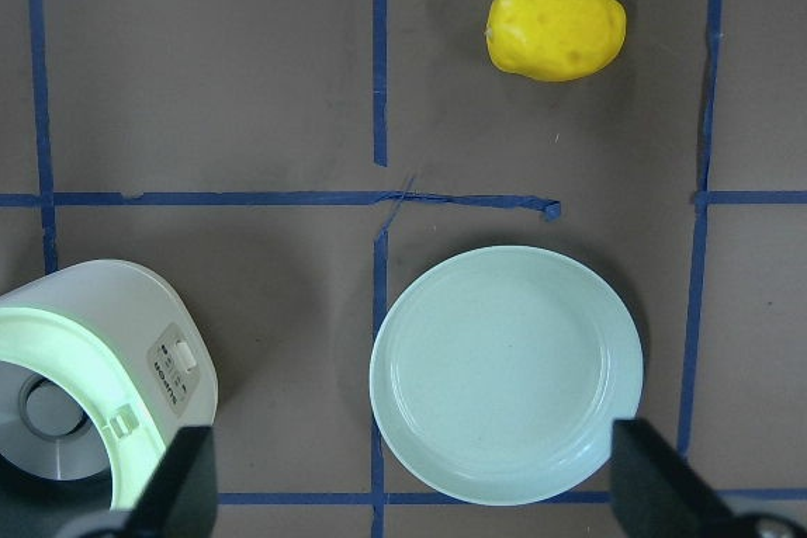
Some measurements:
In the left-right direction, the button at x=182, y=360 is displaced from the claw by 12.6 cm left.
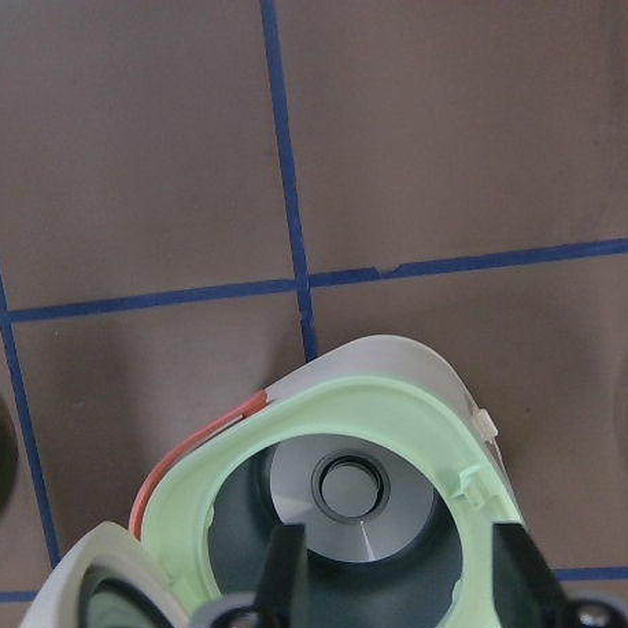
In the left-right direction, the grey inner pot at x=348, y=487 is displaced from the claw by 1.5 cm left.
